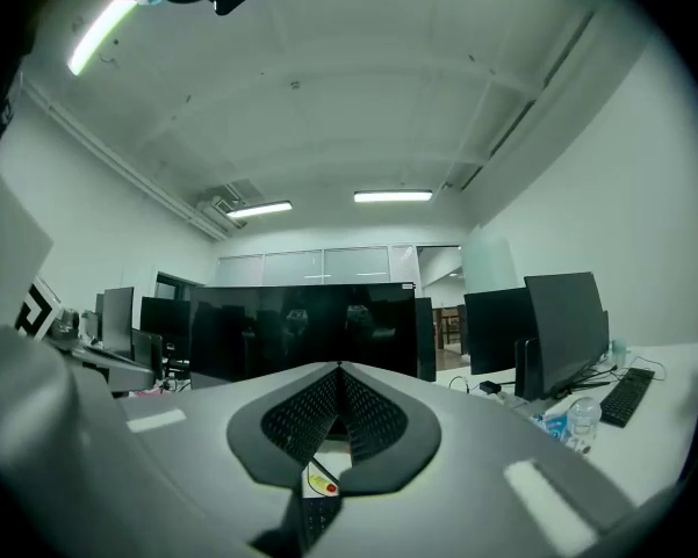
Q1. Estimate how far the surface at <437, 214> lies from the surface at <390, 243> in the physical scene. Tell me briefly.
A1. The distance is about 1.14 m.

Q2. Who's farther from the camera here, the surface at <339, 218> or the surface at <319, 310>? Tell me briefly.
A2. The surface at <339, 218> lies farther out.

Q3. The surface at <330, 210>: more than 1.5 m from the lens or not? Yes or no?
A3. yes

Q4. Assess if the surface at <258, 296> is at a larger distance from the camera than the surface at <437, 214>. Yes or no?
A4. no

